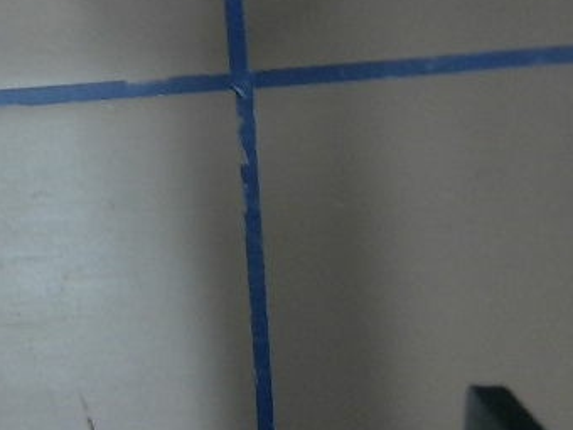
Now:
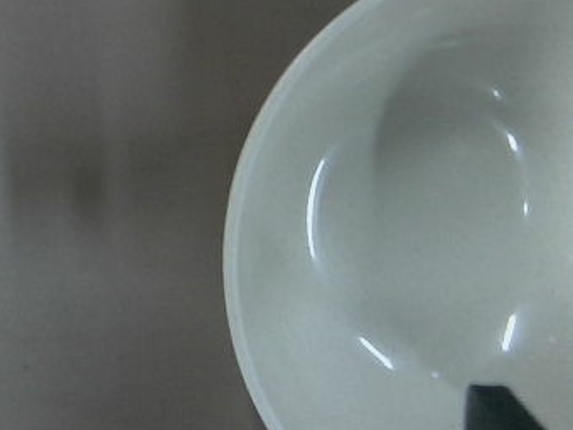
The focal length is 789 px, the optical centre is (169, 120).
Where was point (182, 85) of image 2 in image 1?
out of view
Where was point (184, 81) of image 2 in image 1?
out of view
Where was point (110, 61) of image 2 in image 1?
out of view
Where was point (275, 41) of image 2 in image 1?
out of view
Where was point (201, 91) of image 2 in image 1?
out of view
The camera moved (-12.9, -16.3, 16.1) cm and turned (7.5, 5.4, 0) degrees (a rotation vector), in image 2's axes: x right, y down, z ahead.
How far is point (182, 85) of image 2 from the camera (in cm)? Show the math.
Match in image 1: out of view, so can't triangulate
Depth ≈ 24.9 cm
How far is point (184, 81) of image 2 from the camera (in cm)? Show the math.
Match in image 1: out of view, so can't triangulate
Depth ≈ 24.9 cm
